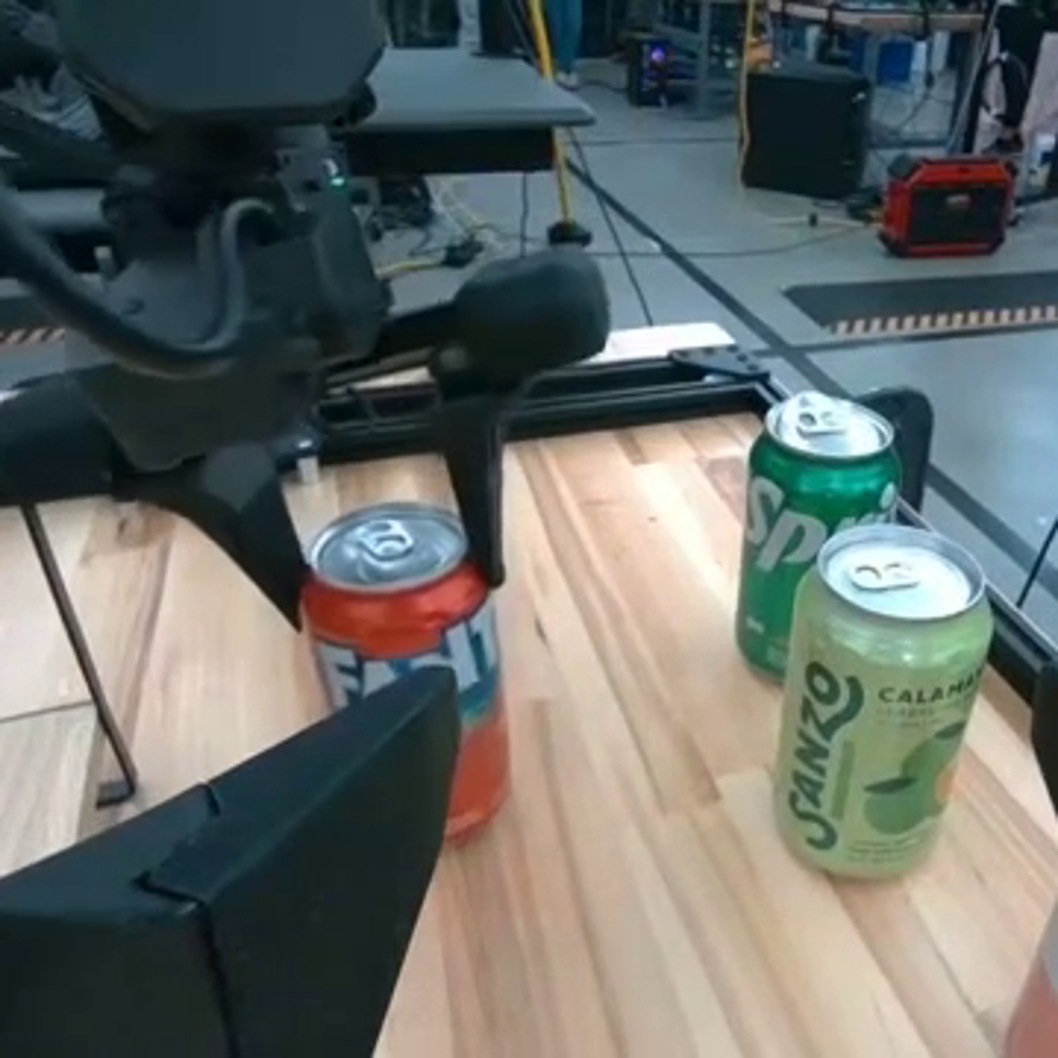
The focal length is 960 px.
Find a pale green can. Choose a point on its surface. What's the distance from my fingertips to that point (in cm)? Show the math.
Where the fingertips would meet: pixel (762, 696), depth ≈ 10.9 cm
Pale green can: pixel (880, 706), depth ≈ 30.4 cm
Ahead = object depth - fingertip depth = 30.4 - 10.9 = 19.5 cm
Right of the fingertips ≈ 5.7 cm
Down from the fingertips ≈ 3.7 cm
Total distance = √(ahead² + right² + down²) = √(19.5² + 5.7² + 3.7²) = 20.7 cm
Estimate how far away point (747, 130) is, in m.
4.322
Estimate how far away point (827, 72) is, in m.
4.124
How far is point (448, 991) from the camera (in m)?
0.314
